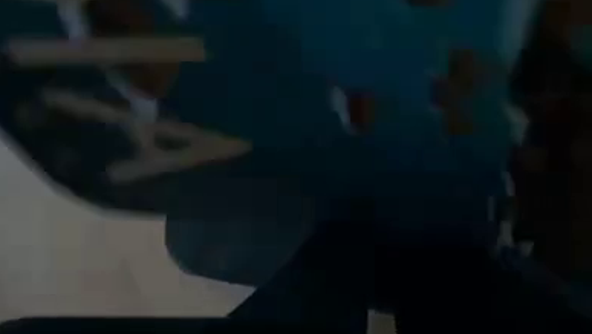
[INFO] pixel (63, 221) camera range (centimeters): 14.4
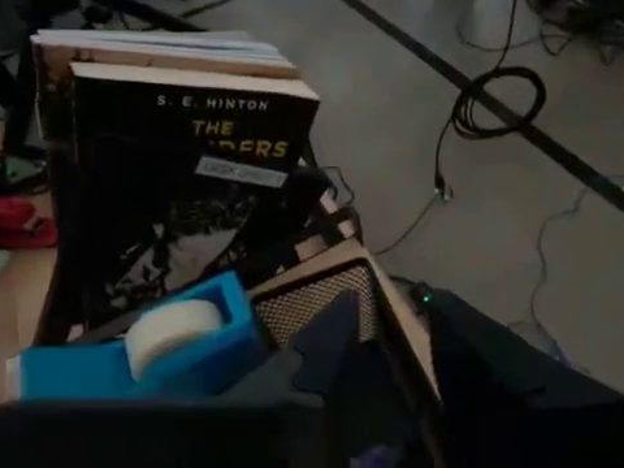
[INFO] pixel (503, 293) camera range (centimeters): 115.0
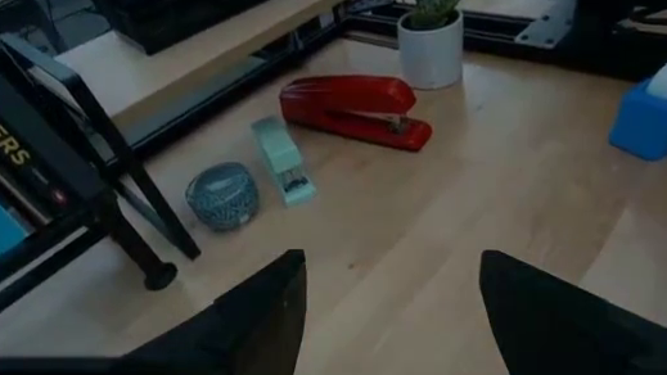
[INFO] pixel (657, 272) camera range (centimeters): 27.0
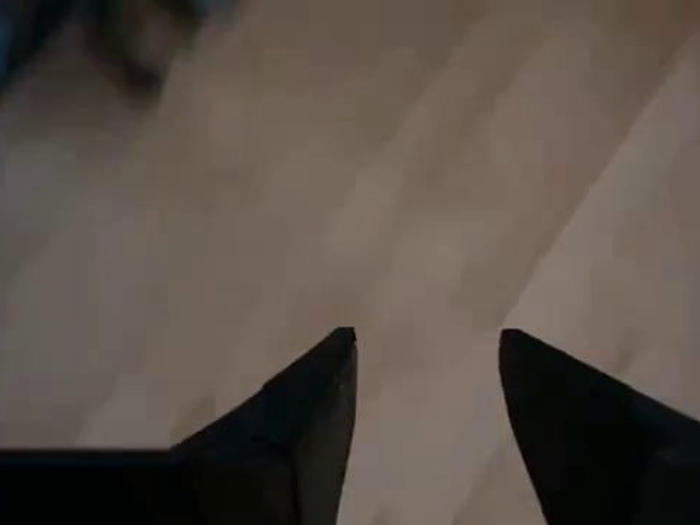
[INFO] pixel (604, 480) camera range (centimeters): 6.2
